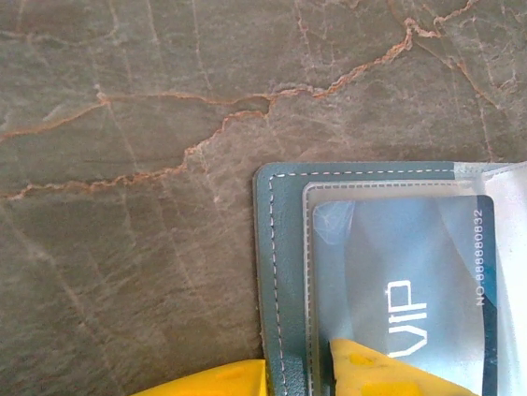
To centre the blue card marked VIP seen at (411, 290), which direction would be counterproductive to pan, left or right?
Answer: Left
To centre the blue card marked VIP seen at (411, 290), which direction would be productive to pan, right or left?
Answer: Right
